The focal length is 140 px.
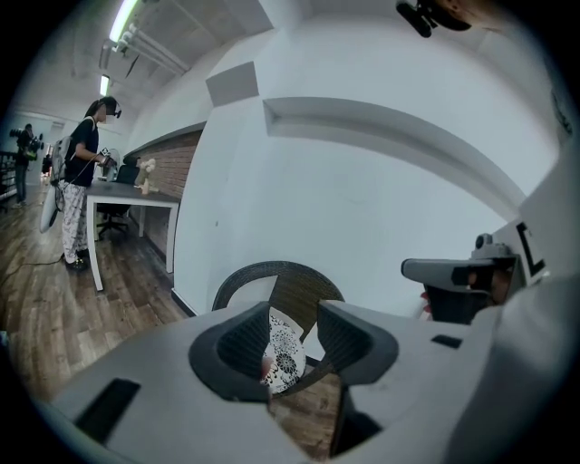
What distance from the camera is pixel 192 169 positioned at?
70.3cm

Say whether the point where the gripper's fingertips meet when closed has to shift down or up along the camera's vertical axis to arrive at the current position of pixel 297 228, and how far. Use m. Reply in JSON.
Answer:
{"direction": "up", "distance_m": 0.069}

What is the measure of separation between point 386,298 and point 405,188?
1.758ft

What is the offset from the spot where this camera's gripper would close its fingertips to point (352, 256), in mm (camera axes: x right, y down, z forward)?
(282, 60, 496)

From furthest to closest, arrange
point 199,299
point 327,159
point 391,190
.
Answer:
1. point 199,299
2. point 327,159
3. point 391,190

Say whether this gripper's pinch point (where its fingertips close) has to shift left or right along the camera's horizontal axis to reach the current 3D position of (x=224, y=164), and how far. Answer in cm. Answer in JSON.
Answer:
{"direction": "left", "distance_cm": 34.4}

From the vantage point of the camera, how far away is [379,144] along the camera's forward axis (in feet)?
1.763

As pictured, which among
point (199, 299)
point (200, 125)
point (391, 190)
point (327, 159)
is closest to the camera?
point (391, 190)

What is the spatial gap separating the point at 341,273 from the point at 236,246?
24.14 inches

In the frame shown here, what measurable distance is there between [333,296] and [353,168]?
59.5cm

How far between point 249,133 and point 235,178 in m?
0.254

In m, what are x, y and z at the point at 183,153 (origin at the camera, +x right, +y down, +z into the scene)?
(-1.086, -0.792, 1.054)

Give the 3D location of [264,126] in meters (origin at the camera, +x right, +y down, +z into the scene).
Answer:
(-0.156, -0.610, 0.665)

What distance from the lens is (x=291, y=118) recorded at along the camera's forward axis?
675 mm

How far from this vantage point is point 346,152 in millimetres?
594

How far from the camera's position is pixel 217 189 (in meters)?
0.620

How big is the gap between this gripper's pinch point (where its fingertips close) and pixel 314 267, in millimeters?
578

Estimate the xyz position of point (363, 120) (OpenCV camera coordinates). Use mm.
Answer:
(361, -559, 520)

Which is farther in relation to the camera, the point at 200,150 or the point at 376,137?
the point at 200,150

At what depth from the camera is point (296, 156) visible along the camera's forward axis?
677 mm

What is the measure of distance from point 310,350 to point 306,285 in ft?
1.575

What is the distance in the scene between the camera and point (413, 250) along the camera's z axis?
0.511 metres

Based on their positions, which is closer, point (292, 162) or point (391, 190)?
point (391, 190)

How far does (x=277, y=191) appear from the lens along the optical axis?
71.6 centimetres

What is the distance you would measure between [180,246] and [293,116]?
108.2 cm

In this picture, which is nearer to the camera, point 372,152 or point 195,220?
point 372,152

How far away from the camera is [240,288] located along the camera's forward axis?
723 millimetres
